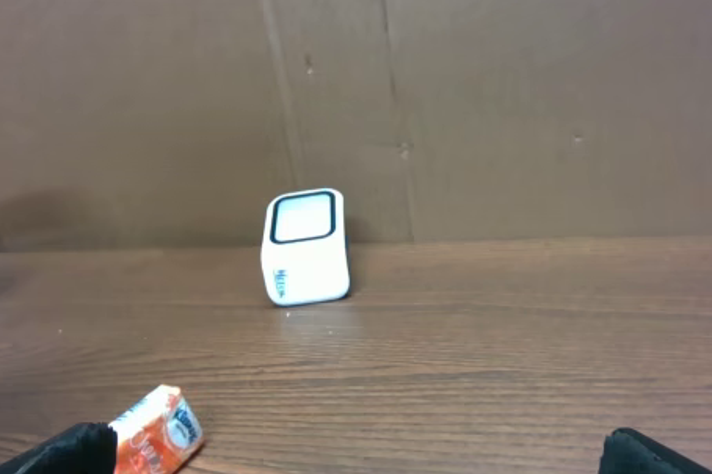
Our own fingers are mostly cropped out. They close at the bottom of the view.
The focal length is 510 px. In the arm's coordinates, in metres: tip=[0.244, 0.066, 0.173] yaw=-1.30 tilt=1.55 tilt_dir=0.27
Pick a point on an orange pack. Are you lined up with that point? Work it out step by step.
Orange pack: at (160, 433)
Spot straight below the gripper: below the image
Offset right in the image ≈ -0.158 m
Offset up in the image ≈ 0.182 m
Image right, in the arm's axes = (cos(yaw), sin(yaw)) = (cos(-1.30), sin(-1.30)) = (0.267, -0.964)
Image up, in the arm's axes = (-sin(yaw), cos(yaw)) = (0.964, 0.267)
Move = offset right × image right + offset up × image up = -0.158 × (0.267, -0.964) + 0.182 × (0.964, 0.267) = (0.133, 0.201) m
Target = tip + move = (0.244, 0.066) + (0.133, 0.201) = (0.377, 0.267) m
Distance to move = √(0.133² + 0.201²) = 0.241 m
Lined up (within 0.02 m)? 0.241 ≥ 0.02, so no
